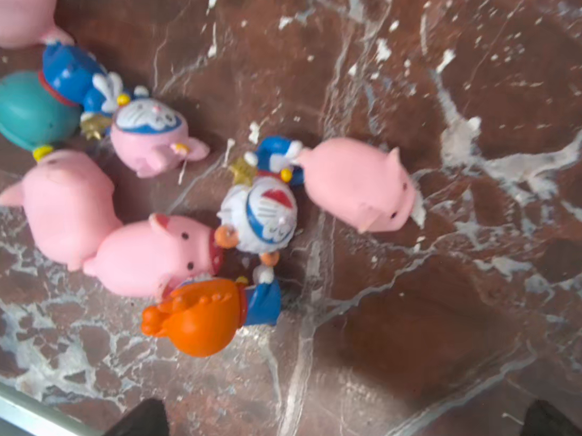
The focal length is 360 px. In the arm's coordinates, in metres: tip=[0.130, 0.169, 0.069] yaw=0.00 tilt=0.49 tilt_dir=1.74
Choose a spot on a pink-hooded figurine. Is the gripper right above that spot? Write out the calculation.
Pink-hooded figurine: pixel (152, 143)
Where the gripper would land: (349, 334)
Offset right in the image ≈ -0.076 m
Offset up in the image ≈ 0.077 m
Image right, in the arm's axes = (cos(yaw), sin(yaw)) = (cos(0.00), sin(0.00)) = (1.000, 0.000)
Image up, in the arm's axes = (-sin(yaw), cos(yaw)) = (0.000, 1.000)
Move = offset right × image right + offset up × image up = -0.076 × (1.000, 0.000) + 0.077 × (0.000, 1.000) = (-0.076, 0.077) m
Target = tip + move = (0.130, 0.169) + (-0.076, 0.077) = (0.054, 0.246) m
Length of the move = √((-0.076)² + 0.077²) = 0.108 m
Lined up (within 0.02 m)? 0.108 ≥ 0.02, so no
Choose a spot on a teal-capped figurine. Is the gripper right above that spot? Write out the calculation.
Teal-capped figurine: pixel (35, 121)
Where the gripper would land: (349, 334)
Offset right in the image ≈ -0.128 m
Offset up in the image ≈ 0.087 m
Image right, in the arm's axes = (cos(yaw), sin(yaw)) = (cos(0.00), sin(0.00)) = (1.000, 0.000)
Image up, in the arm's axes = (-sin(yaw), cos(yaw)) = (0.000, 1.000)
Move = offset right × image right + offset up × image up = -0.128 × (1.000, 0.000) + 0.087 × (0.000, 1.000) = (-0.128, 0.087) m
Target = tip + move = (0.130, 0.169) + (-0.128, 0.087) = (0.002, 0.256) m
Length of the move = √((-0.128)² + 0.087²) = 0.155 m
Lined up (within 0.02 m)? 0.155 ≥ 0.02, so no
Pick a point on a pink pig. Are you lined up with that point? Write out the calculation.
Pink pig: pixel (64, 191)
Where the gripper would land: (349, 334)
Offset right in the image ≈ -0.114 m
Offset up in the image ≈ 0.060 m
Image right, in the arm's axes = (cos(yaw), sin(yaw)) = (cos(0.00), sin(0.00)) = (1.000, 0.000)
Image up, in the arm's axes = (-sin(yaw), cos(yaw)) = (0.000, 1.000)
Move = offset right × image right + offset up × image up = -0.114 × (1.000, 0.000) + 0.060 × (0.000, 1.000) = (-0.114, 0.060) m
Target = tip + move = (0.130, 0.169) + (-0.114, 0.060) = (0.016, 0.229) m
Length of the move = √((-0.114)² + 0.060²) = 0.129 m
Lined up (within 0.02 m)? 0.129 ≥ 0.02, so no
